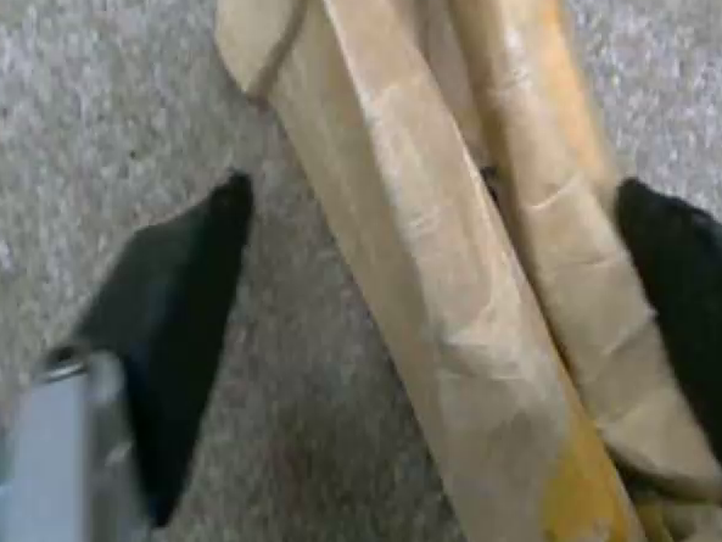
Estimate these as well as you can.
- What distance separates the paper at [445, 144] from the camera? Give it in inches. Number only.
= 4.3
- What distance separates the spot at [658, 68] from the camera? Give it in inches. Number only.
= 6.6
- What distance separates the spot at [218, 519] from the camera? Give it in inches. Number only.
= 4.8
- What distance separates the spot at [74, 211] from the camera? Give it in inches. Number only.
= 4.9
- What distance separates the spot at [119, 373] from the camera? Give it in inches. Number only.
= 3.2
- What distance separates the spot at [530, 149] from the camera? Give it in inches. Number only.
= 4.7
